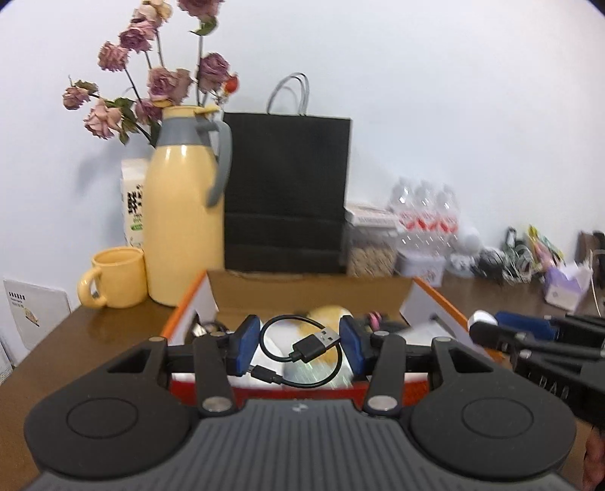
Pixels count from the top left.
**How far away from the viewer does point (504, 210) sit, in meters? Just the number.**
0.678

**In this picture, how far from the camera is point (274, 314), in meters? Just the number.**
0.416

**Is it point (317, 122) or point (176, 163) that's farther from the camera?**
point (317, 122)

